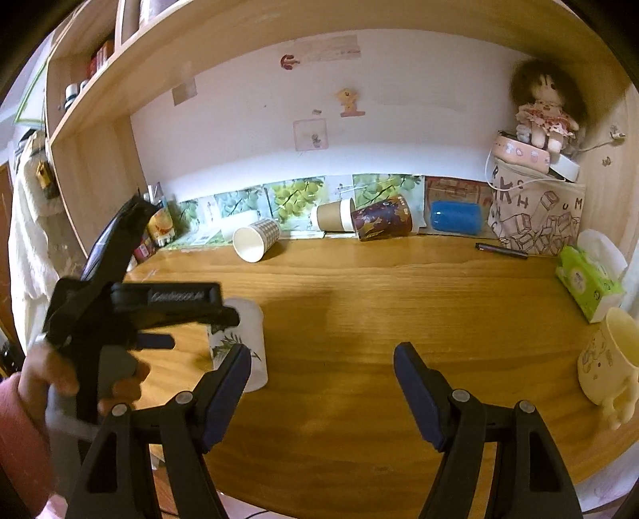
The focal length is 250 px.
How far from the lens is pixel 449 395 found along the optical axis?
73 mm

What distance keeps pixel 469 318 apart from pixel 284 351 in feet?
0.787

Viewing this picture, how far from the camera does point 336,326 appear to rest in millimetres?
305

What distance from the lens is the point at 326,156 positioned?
489 millimetres

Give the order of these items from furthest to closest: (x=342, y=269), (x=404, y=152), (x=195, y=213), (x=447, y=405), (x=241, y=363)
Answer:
1. (x=195, y=213)
2. (x=404, y=152)
3. (x=342, y=269)
4. (x=241, y=363)
5. (x=447, y=405)

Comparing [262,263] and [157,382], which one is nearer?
[157,382]

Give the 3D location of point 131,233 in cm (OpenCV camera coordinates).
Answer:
(-13.3, -3.3, 13.1)

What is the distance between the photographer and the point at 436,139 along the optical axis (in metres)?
0.408

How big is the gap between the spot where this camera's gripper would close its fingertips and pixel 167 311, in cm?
9.9

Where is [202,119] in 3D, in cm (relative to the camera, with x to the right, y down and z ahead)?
(-30.3, -40.6, 46.6)

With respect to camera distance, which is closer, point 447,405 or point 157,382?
point 447,405

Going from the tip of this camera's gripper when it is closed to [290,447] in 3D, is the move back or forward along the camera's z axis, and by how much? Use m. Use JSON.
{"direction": "forward", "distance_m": 0.058}

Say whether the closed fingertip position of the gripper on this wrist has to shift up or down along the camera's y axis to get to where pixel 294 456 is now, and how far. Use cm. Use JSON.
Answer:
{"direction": "down", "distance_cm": 12.0}

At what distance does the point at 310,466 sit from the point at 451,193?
55.3cm

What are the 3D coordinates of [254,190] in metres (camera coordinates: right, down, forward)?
(-0.171, -0.226, 0.564)

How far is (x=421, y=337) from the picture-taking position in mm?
270

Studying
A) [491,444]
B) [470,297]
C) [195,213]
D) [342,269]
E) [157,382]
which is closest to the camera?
[491,444]

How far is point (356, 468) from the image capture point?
0.165 meters

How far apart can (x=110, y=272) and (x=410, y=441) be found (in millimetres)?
264

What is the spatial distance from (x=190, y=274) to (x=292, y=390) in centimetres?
35.8

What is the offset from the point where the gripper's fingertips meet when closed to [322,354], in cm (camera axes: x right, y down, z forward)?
(-0.2, 4.6, 14.4)

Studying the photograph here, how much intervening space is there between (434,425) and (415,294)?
28.2 centimetres

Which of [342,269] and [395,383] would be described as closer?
[395,383]

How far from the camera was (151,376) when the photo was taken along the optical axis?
0.858 feet

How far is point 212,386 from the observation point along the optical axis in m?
0.080

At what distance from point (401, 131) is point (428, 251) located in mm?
254

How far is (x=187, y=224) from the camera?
2.210ft
